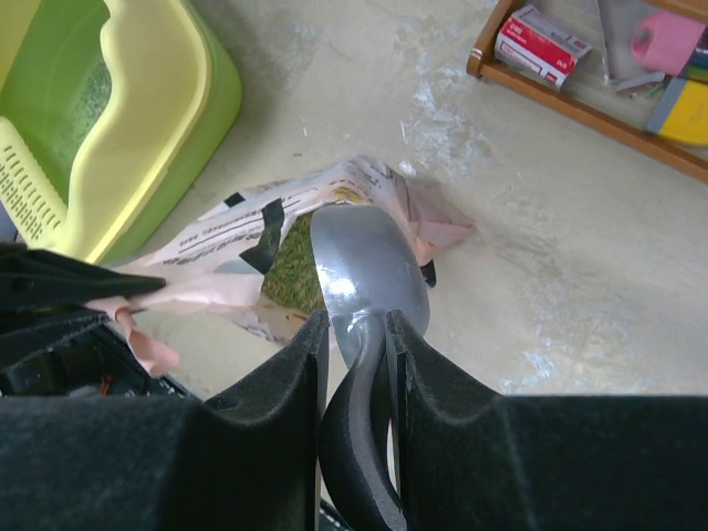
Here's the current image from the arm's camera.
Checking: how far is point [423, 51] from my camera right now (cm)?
42.9 centimetres or so.

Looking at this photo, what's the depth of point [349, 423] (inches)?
Close to 4.2 inches.

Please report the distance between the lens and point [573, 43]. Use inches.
Estimated at 14.0 inches.

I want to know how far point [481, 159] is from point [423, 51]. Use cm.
12.4 centimetres or so.

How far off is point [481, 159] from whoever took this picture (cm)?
Its depth is about 41.8 centimetres.

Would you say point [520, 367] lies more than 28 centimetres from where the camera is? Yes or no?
Yes

